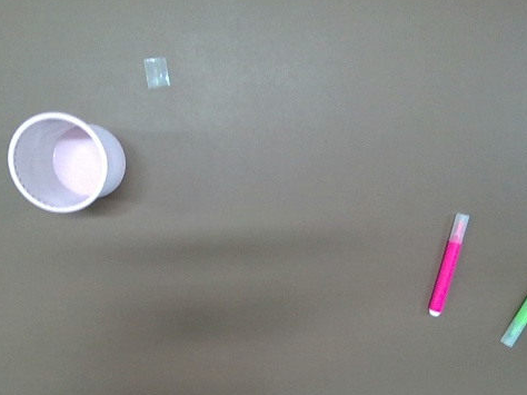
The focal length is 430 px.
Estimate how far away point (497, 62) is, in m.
0.482
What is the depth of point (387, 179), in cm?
50.9
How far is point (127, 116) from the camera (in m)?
0.480
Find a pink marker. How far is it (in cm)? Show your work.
Pixel: (453, 249)
Edge pixels: (433, 316), (463, 214)
Apparent size = √((463 − 433)² + (316 − 214)²) = 106 px
Real size ≈ 13.1 cm
Distance from the camera = focal length × real size / apparent size = 430 × 13.1 / 106 = 53.1 cm
